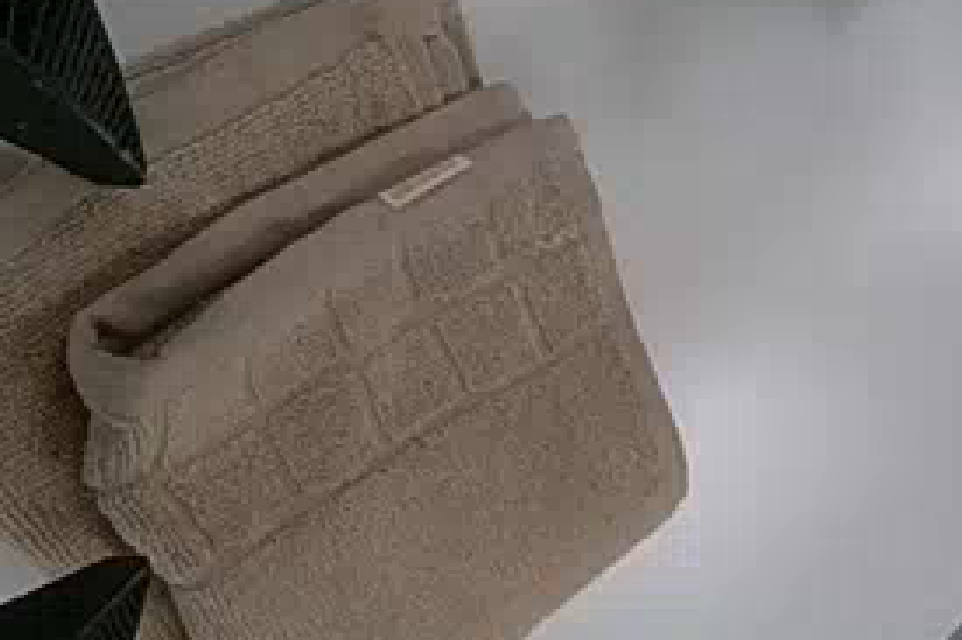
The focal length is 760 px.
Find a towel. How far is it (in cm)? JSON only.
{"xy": [386, 456], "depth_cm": 22.6}
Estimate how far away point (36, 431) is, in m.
0.188
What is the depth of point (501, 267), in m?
0.235
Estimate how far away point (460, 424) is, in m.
0.235
